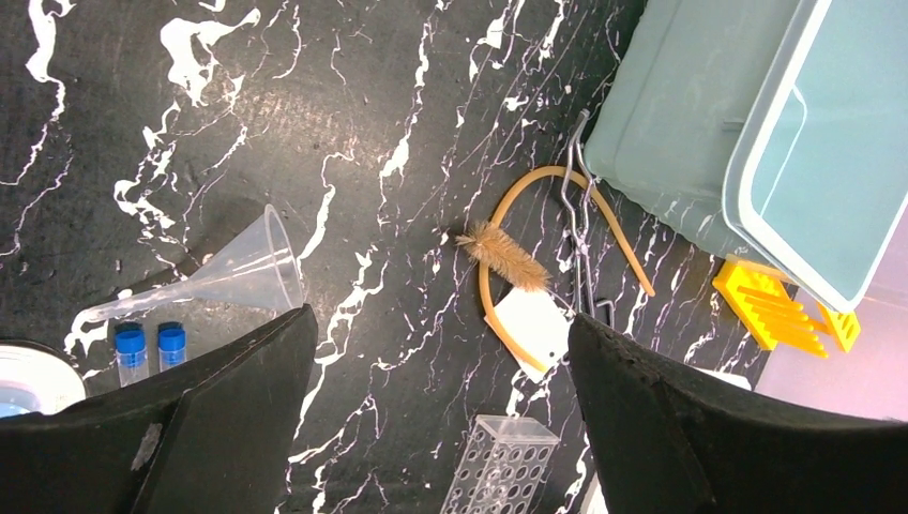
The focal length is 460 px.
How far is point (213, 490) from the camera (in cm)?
8.5
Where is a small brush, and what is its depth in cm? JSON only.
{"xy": [489, 246], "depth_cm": 32.4}
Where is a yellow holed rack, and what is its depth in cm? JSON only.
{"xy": [755, 293], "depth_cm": 56.9}
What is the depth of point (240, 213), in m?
0.258
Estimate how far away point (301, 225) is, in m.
0.278
